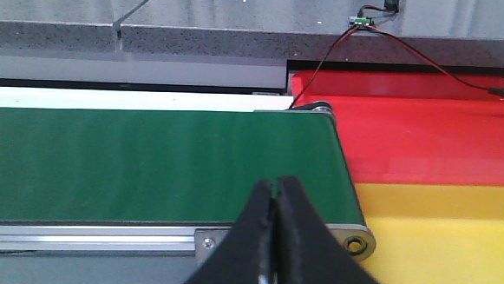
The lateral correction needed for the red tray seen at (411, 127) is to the right.
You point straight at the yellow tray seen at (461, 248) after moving 146 millimetres to the right and 167 millimetres down.
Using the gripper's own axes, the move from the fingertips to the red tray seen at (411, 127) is 161 millimetres to the right, 150 millimetres down and 380 millimetres forward.
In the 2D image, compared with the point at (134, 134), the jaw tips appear lower.
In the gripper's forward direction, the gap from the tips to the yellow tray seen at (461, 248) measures 185 millimetres.
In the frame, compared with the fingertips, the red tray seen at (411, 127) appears higher.
